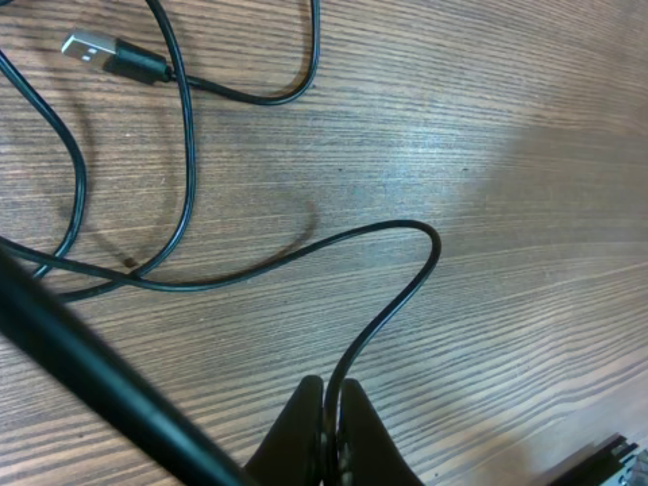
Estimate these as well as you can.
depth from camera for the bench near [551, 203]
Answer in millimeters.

Approx. 308 millimeters.

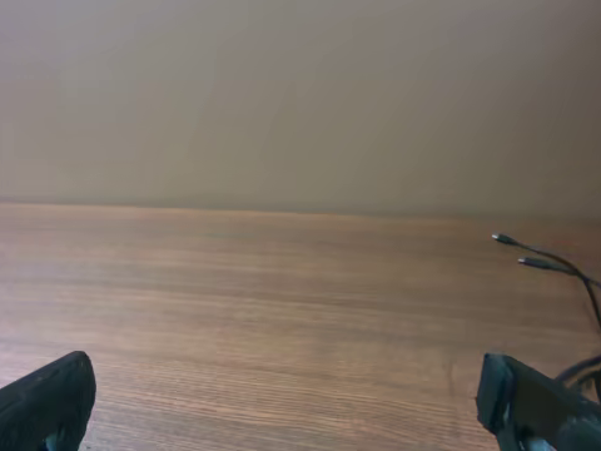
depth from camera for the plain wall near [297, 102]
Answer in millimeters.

Approx. 583 millimeters.

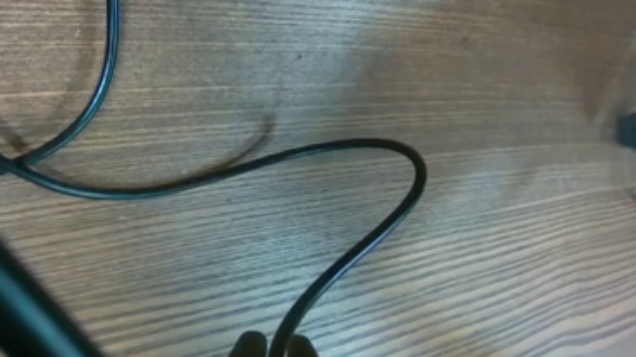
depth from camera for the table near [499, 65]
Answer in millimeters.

Approx. 272 millimeters.

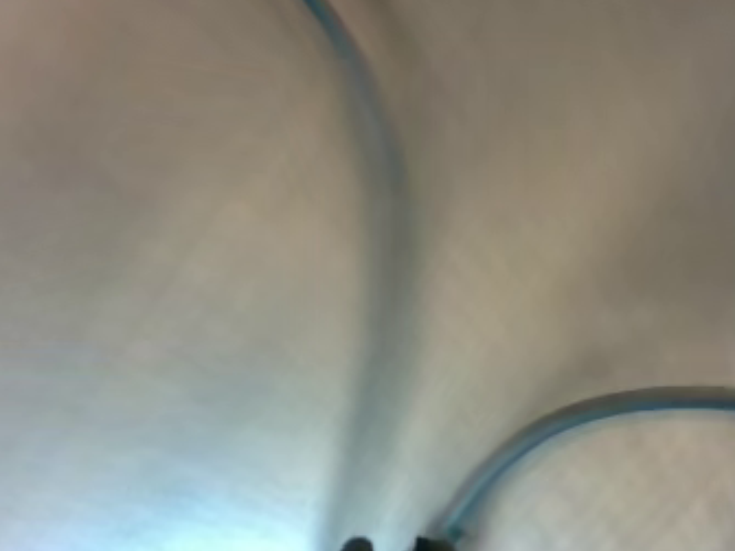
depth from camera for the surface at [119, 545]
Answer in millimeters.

Approx. 190 millimeters.

